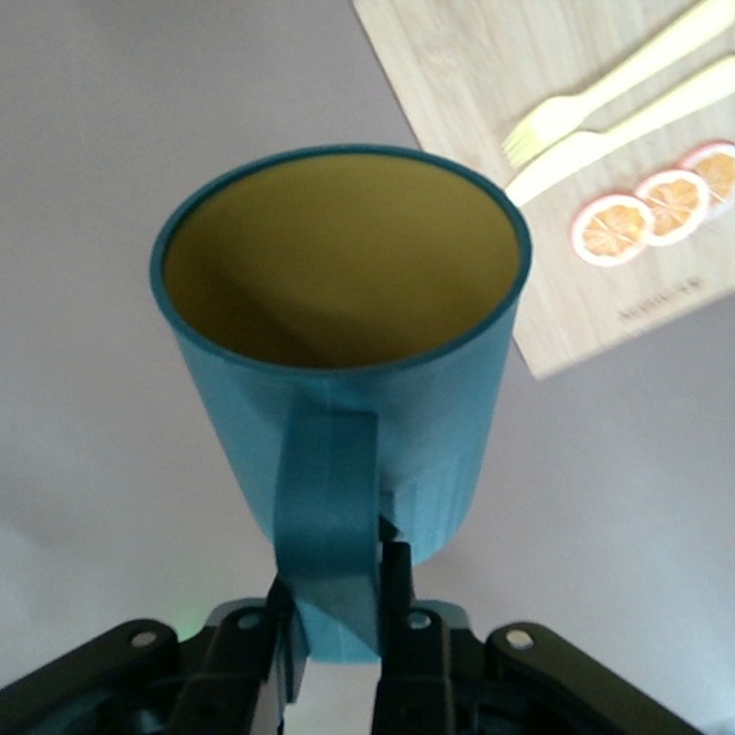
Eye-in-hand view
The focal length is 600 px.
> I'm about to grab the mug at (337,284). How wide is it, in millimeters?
67
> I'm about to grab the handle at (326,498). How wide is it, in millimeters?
18
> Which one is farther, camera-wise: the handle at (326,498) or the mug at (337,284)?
mug
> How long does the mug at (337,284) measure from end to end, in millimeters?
106
